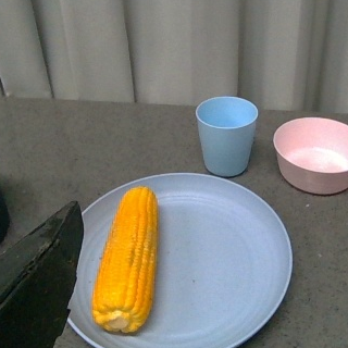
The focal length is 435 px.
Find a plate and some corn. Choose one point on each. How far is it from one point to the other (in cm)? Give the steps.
Plate: at (217, 261), depth: about 43.9 cm
Corn: at (129, 257), depth: about 38.3 cm
Offset across the image: about 8.1 cm
Depth offset = 43.9 - 38.3 = 5.6 cm
Total distance = sqrt(offset across the image^2 + depth offset^2) = sqrt(8.1^2 + 5.6^2) = 9.8 cm
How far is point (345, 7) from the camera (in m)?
0.654
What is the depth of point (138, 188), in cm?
47.3
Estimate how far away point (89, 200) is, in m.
0.526
